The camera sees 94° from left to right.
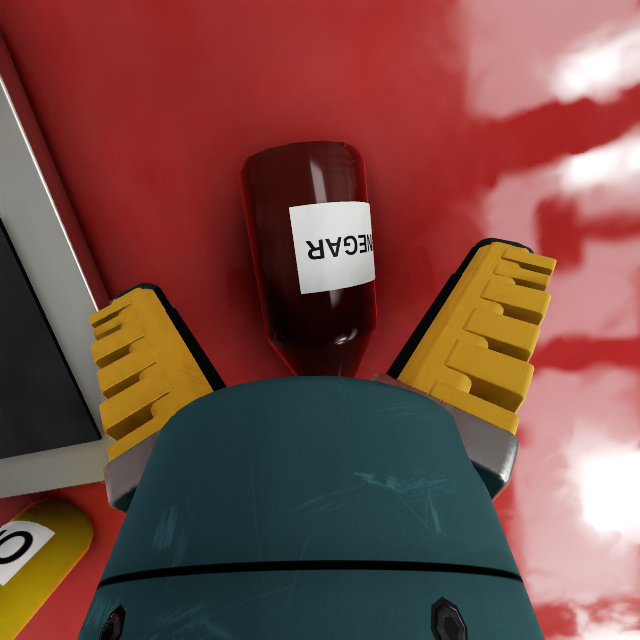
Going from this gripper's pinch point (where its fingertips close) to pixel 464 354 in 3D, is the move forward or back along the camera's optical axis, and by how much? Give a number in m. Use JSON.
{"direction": "back", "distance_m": 0.052}

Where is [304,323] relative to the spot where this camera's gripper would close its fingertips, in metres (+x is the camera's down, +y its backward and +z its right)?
(0.012, 0.007, -0.004)

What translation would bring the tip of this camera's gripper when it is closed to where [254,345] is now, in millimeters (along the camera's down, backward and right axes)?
(25, -51, -35)

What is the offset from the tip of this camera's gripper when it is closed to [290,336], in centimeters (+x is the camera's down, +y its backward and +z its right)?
(1.7, 0.3, -0.9)

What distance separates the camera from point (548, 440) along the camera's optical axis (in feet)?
0.564

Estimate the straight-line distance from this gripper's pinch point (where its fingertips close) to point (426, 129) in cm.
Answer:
9.6

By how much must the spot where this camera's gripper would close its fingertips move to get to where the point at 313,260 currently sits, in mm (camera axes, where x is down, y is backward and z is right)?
(-10, 14, 0)

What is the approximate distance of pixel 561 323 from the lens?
0.155 meters

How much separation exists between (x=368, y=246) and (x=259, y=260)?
43 mm

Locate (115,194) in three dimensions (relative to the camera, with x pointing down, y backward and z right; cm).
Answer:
(-6.6, -15.4, -10.7)

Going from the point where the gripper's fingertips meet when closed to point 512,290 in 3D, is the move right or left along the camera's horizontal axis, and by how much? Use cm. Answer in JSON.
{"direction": "right", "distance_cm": 5.3}

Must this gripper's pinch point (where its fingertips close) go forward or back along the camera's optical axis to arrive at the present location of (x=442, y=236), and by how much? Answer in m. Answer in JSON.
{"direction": "forward", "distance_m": 0.031}

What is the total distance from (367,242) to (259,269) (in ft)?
0.143

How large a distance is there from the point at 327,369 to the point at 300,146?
0.269ft

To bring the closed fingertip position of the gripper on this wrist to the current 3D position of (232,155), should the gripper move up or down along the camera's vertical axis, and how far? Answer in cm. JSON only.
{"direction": "up", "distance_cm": 7.1}

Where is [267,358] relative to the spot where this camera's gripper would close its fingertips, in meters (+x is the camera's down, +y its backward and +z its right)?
(0.033, -0.053, -0.028)

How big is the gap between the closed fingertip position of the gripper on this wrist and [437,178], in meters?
0.086

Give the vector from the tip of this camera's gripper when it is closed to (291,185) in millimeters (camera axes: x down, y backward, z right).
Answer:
(-35, 18, -7)

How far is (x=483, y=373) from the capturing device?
62 millimetres

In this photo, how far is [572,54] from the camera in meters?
0.128
